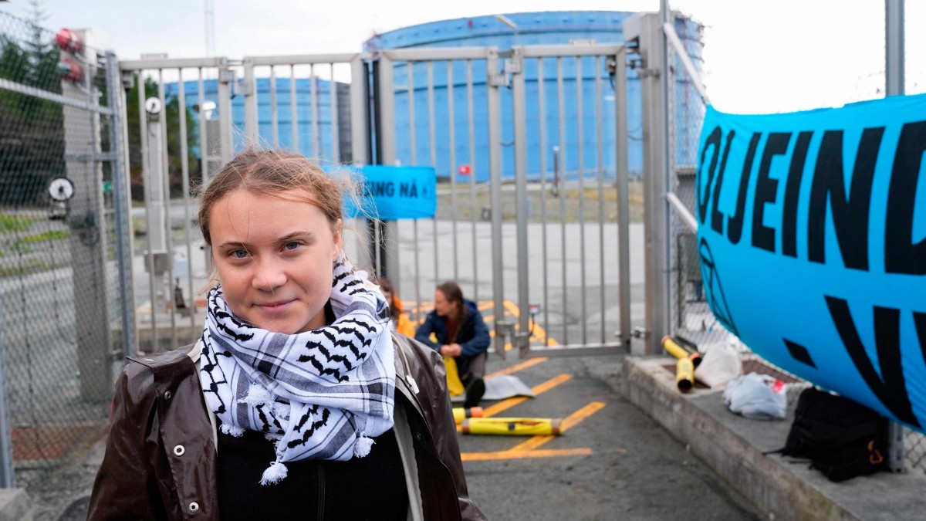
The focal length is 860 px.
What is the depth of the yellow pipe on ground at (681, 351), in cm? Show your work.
Edges: (661, 342), (702, 359)
True size ≈ 33.2 cm
Apparent size = √((702 - 661)² + (359 - 342)²) = 44 px
Distance = focal length × true size / apparent size = 860 × 33.2 / 44 = 648.9 cm
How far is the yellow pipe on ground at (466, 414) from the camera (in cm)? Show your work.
Edges: (453, 416), (483, 411)
True size ≈ 21.9 cm
Apparent size = √((483 - 453)² + (416 - 411)²) = 30 px
Distance = focal length × true size / apparent size = 860 × 21.9 / 30 = 627.8 cm
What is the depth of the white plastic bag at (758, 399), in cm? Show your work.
Edges: (722, 396), (786, 396)
True size ≈ 36.4 cm
Apparent size = 786 - 722 = 64 px
Distance = focal length × true size / apparent size = 860 × 36.4 / 64 = 489.1 cm
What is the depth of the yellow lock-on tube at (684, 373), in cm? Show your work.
Edges: (685, 357), (684, 392)
True size ≈ 23.3 cm
Apparent size = √((685 - 684)² + (392 - 357)²) = 35 px
Distance = focal length × true size / apparent size = 860 × 23.3 / 35 = 572.5 cm
